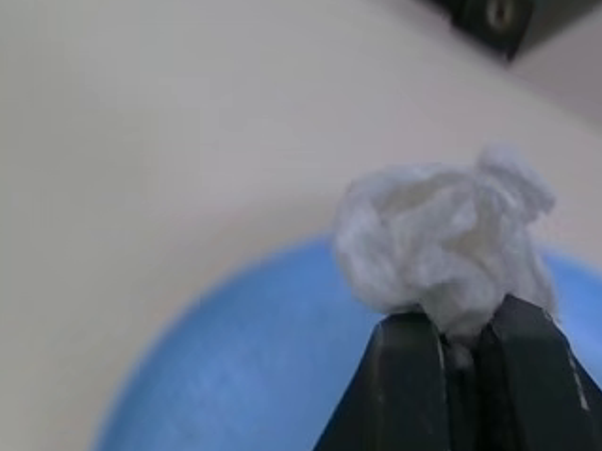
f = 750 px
1. What depth would a depth sensor at the camera report for pixel (289, 363)? I need it in millimeters. Roughly is fine.
233 mm
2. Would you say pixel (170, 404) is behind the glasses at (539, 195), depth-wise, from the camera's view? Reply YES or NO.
not in the image
3. Give a pixel on a crumpled white paper wad, and its distance along the optical axis in millimeters.
(444, 242), 90 mm
